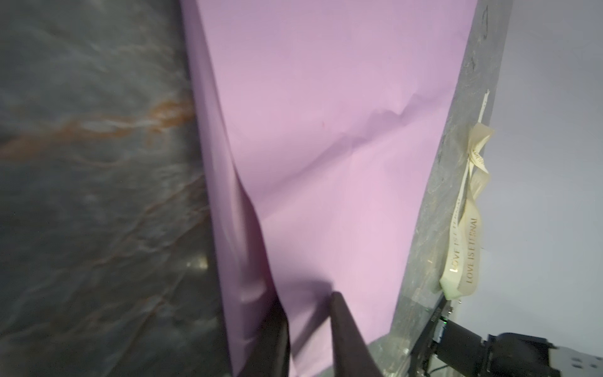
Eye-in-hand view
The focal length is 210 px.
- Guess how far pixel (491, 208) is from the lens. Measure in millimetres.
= 551
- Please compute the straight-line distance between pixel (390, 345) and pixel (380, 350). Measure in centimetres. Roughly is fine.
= 3
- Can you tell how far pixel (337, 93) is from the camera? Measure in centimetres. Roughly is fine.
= 8
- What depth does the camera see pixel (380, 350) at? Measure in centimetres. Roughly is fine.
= 19
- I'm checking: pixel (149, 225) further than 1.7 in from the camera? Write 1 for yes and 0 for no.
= 1
